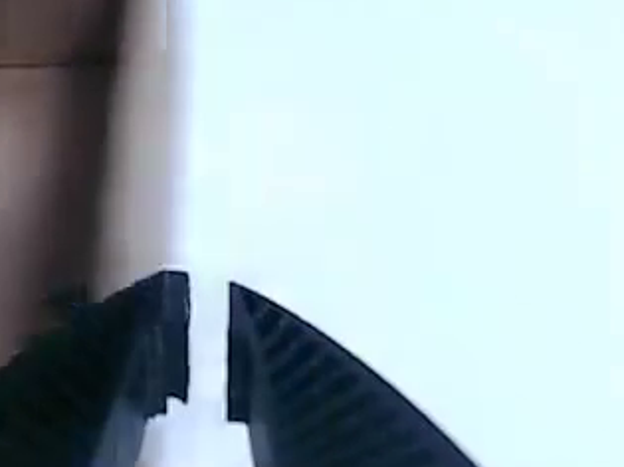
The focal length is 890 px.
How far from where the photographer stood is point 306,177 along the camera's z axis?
197mm

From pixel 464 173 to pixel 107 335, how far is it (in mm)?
102

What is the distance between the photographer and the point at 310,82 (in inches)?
8.06

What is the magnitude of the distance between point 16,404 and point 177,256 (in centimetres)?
8.8

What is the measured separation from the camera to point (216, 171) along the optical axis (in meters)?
0.198

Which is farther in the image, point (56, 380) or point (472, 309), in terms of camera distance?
point (472, 309)

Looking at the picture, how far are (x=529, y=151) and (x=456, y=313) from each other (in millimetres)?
41

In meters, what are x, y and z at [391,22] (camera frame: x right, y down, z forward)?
(0.019, -0.050, 0.210)

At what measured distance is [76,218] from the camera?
0.192 metres

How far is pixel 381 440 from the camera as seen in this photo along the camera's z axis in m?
0.104

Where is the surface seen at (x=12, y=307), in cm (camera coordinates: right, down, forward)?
(-6.3, 1.6, 18.6)

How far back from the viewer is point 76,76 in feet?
0.662

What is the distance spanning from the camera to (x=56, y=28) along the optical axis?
0.190 m

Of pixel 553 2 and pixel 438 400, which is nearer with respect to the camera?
pixel 438 400

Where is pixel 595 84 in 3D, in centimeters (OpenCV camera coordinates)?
(6.3, -3.4, 20.4)

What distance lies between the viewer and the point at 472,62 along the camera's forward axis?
206mm

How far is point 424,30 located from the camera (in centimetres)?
20.9

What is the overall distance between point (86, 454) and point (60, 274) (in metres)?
0.098

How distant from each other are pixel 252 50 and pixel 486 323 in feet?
0.267

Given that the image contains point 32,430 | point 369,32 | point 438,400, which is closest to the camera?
point 32,430

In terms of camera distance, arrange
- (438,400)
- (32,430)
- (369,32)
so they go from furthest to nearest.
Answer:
1. (369,32)
2. (438,400)
3. (32,430)

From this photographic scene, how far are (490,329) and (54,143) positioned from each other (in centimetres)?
10.3

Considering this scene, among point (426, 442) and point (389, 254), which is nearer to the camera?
point (426, 442)
